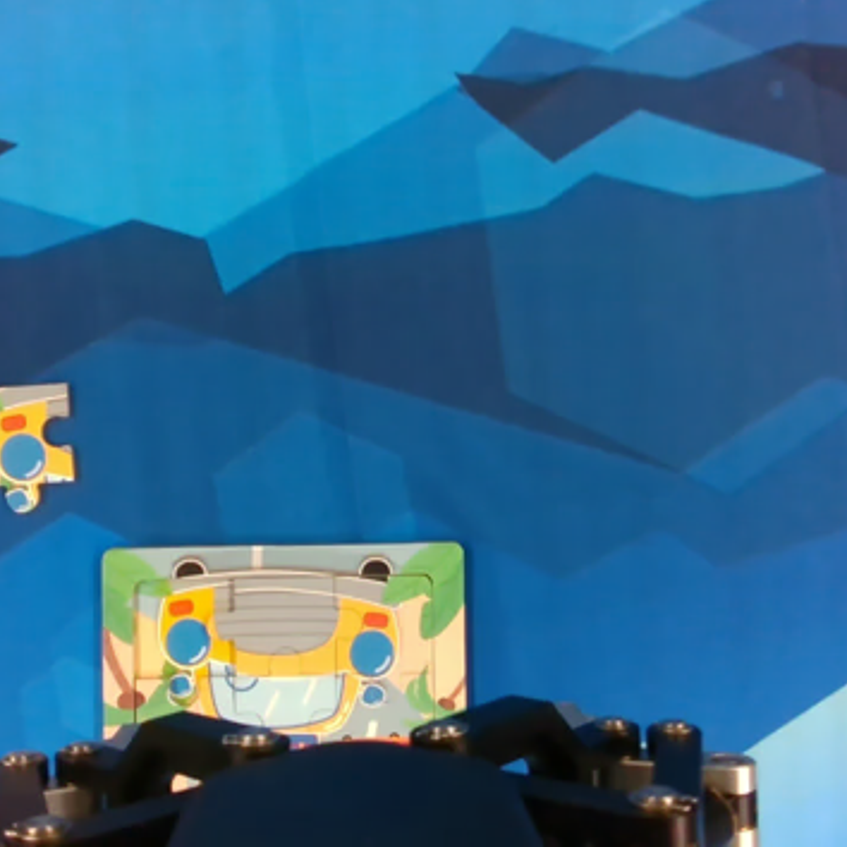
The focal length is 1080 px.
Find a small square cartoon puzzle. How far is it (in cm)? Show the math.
Position in the image: (295, 640)
Edges: (101, 647), (465, 641)
Apparent size = √((465 - 101)² + (647 - 641)²) = 364 px
Physical size ≈ 14.9 cm
Depth = focal length · physical size / apparent size = 1080 · 14.9 / 364 = 44.2 cm
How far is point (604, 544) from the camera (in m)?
0.45
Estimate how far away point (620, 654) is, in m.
0.45
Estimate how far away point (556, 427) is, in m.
0.45
